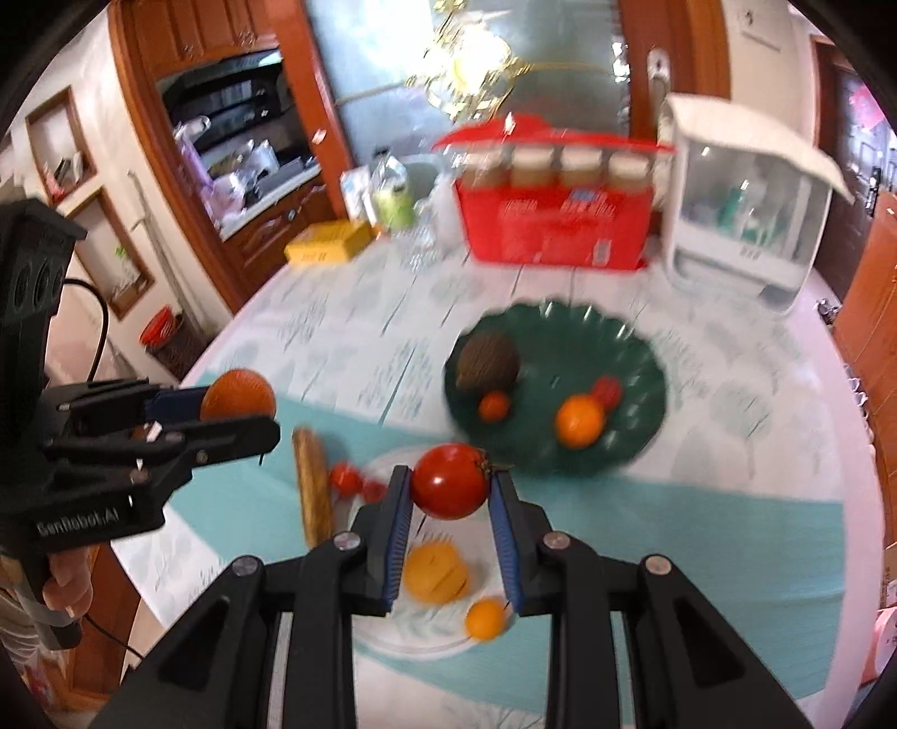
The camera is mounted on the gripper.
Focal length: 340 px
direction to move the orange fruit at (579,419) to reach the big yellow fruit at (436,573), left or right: left
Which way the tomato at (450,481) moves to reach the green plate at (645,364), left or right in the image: right.
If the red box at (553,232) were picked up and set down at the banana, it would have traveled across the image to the left.
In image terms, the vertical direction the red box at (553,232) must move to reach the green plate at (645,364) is down.
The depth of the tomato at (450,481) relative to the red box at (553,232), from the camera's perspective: closer.
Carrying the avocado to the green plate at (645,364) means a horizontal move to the right in the frame.
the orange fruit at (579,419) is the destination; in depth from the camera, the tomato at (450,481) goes farther
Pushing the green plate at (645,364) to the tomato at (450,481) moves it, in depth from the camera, closer
